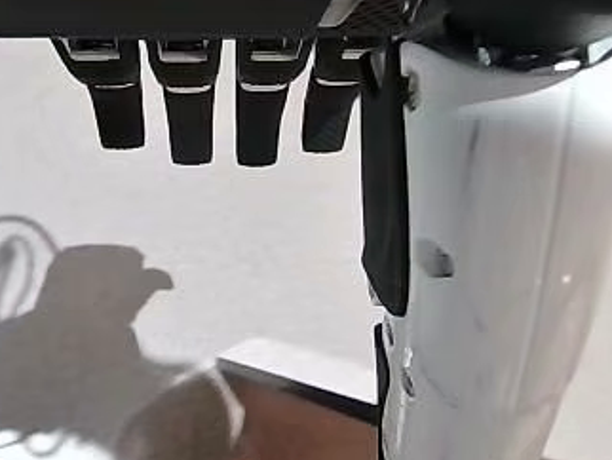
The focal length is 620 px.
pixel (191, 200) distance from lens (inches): 23.6
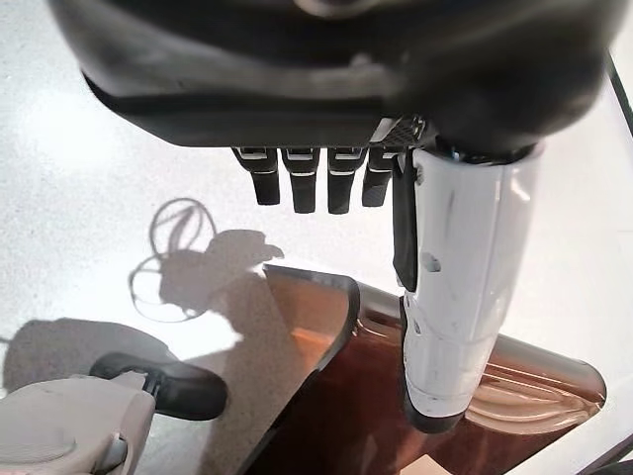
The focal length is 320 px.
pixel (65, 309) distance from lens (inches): 16.6
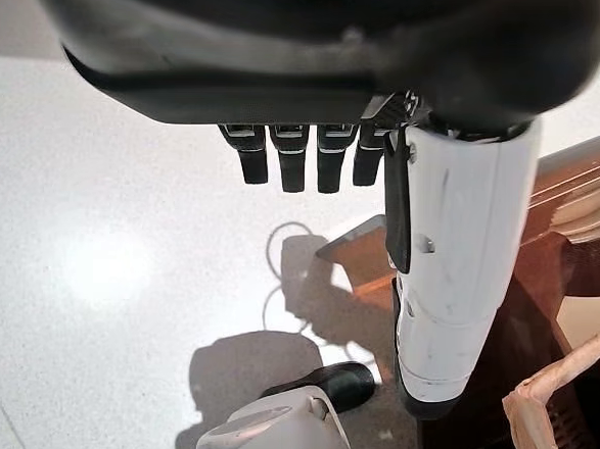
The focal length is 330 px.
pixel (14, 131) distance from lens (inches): 25.7
